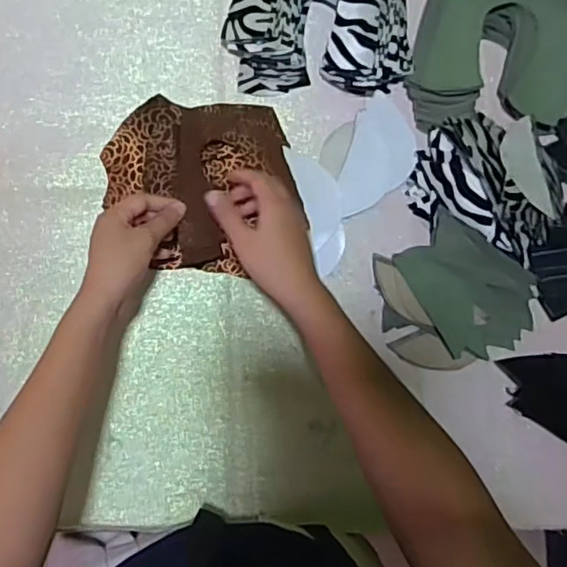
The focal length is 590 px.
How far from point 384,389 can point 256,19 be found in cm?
36.2

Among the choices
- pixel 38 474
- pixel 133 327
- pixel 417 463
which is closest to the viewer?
pixel 38 474

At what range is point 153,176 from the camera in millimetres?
557

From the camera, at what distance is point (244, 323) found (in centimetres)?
58.4

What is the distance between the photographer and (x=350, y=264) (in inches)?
23.59

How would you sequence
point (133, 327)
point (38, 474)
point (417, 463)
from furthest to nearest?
point (133, 327)
point (417, 463)
point (38, 474)

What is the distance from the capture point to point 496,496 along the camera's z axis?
0.614 meters

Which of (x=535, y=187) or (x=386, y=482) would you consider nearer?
(x=386, y=482)

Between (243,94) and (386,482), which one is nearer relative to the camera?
(386,482)

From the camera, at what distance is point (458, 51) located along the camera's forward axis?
1.954 feet

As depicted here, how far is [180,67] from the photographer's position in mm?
591

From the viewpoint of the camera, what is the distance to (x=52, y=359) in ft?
1.329

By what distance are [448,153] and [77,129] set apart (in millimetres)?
369

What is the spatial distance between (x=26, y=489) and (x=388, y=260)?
379 mm

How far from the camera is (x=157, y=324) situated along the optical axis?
566mm

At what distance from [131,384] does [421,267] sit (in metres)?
0.300

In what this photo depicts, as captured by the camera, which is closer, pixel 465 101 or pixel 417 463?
pixel 417 463

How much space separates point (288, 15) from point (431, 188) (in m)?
0.222

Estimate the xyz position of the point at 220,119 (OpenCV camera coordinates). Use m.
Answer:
(-0.062, -0.160, 0.565)

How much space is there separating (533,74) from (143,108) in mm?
393

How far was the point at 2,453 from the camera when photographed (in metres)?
0.364

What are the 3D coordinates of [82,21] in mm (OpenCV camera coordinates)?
(-208, -272, 579)

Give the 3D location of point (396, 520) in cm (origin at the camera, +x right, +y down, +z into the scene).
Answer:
(7.6, 16.2, 42.7)
